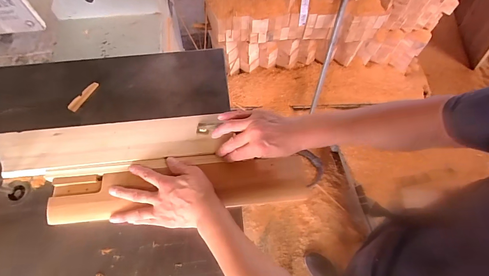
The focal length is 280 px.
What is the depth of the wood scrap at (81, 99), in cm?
59.4
